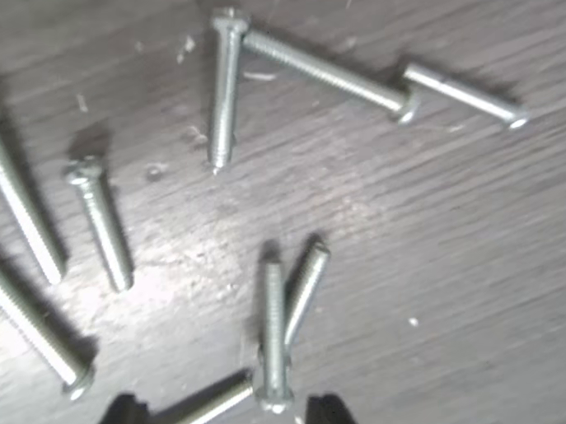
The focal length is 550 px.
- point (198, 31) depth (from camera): 116 mm
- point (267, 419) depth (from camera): 168 mm
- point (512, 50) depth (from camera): 134 mm
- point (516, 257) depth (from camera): 162 mm
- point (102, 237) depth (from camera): 131 mm
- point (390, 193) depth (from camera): 144 mm
